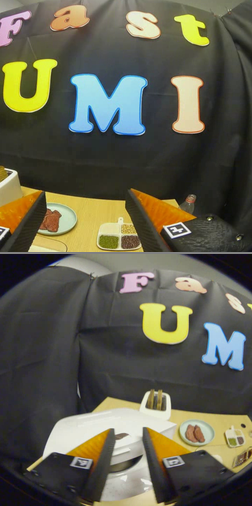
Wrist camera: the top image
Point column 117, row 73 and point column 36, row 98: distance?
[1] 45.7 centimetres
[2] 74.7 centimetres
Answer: [1] 45.7 centimetres
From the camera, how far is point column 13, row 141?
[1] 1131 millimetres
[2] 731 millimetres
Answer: [2] 731 millimetres
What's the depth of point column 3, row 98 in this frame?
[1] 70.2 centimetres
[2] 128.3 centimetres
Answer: [1] 70.2 centimetres
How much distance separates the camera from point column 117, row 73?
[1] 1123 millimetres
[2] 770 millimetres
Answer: [2] 770 millimetres
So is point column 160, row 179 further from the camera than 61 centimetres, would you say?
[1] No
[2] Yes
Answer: [2] Yes
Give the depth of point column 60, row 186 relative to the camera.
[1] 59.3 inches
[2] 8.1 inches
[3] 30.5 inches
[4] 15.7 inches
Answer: [3] 30.5 inches
